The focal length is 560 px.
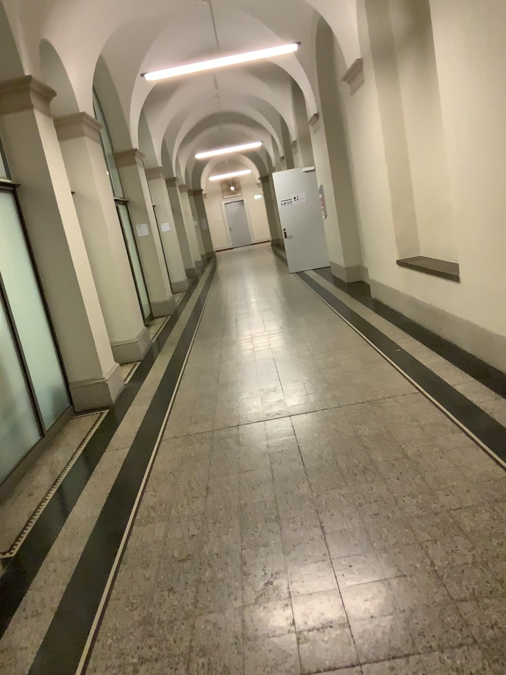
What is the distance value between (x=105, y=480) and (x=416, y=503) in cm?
205

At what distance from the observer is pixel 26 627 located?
238 centimetres

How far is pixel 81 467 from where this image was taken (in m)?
4.05

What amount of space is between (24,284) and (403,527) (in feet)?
12.0

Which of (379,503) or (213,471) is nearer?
(379,503)

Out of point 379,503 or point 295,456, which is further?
point 295,456

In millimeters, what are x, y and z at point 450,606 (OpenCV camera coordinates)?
(731, 1015, 2053)

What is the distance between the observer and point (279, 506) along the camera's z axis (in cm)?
298

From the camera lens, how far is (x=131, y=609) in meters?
2.39

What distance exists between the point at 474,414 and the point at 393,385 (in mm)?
904

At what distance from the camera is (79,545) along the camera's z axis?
2.97 m

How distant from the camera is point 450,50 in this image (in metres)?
4.03

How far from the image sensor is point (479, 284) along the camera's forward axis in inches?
180

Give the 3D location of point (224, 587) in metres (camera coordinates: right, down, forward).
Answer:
(-0.12, 1.11, 2.40)

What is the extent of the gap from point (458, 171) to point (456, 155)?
4.8 inches

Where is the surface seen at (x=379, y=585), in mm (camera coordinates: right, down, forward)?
(510, 1018, 2229)

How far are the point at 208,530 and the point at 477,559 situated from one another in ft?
4.27

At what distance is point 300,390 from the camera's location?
4.74 m

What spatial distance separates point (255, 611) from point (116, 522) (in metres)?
1.21

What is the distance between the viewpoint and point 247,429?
4.11m
